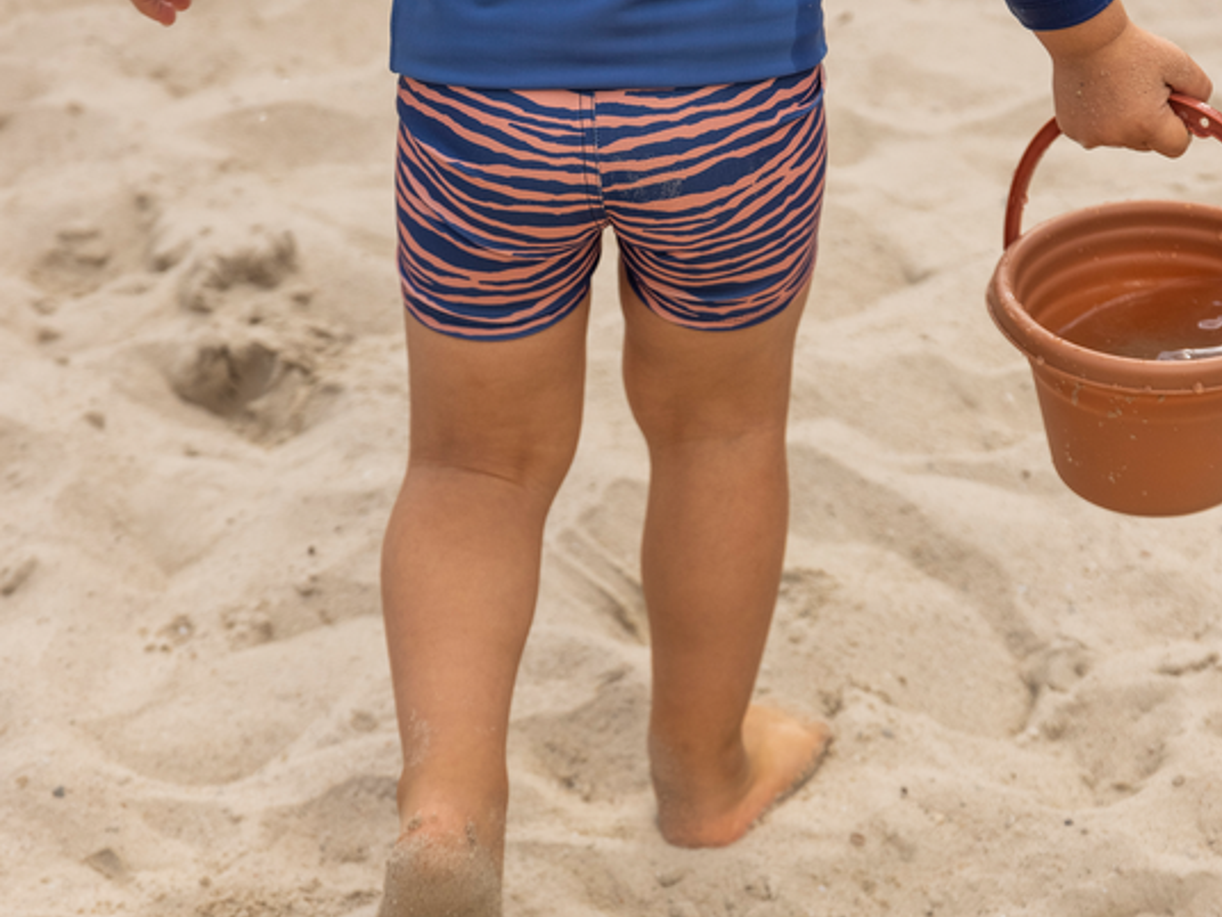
the striped swim shorts overall length (m) = 0.2
range to the terracotta bucket (m) = 1.3
depth to the bucket rim (m) = 1.2
